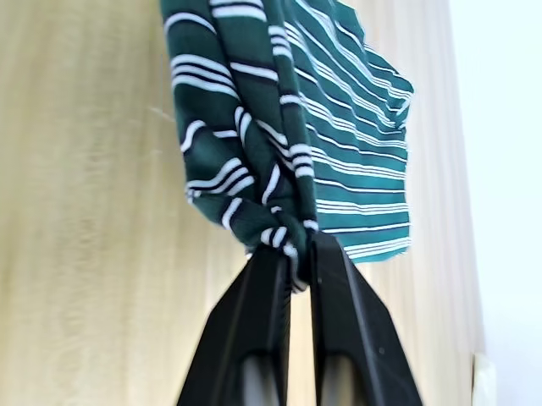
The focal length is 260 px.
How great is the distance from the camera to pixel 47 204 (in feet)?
0.338

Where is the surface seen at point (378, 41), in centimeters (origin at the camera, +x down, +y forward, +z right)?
(-21.5, 31.5, 12.5)

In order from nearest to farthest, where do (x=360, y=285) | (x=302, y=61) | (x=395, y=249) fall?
(x=360, y=285) < (x=302, y=61) < (x=395, y=249)

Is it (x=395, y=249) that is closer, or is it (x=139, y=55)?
(x=139, y=55)

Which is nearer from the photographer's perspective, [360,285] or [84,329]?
[360,285]

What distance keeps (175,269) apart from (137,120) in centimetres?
7.9

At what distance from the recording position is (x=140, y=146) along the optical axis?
0.423ft

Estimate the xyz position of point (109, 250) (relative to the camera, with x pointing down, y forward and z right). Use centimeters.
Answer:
(1.5, 11.7, -7.6)

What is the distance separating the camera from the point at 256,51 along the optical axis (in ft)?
0.321

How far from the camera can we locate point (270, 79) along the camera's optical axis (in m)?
0.098

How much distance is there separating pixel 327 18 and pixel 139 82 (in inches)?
7.02

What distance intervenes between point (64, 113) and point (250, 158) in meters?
0.085

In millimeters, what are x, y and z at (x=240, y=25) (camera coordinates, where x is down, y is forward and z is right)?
(-72, 96, -13)

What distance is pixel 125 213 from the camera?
0.122 m

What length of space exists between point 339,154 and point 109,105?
17.1 centimetres

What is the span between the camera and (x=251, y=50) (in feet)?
0.320

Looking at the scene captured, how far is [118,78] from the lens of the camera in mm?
125

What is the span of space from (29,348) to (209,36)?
139 mm

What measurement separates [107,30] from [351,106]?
0.647 ft

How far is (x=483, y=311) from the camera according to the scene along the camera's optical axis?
61.2cm

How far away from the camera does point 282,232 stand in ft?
0.257

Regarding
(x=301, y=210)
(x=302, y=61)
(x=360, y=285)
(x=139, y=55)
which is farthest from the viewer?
(x=302, y=61)

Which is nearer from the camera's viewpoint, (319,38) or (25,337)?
(25,337)
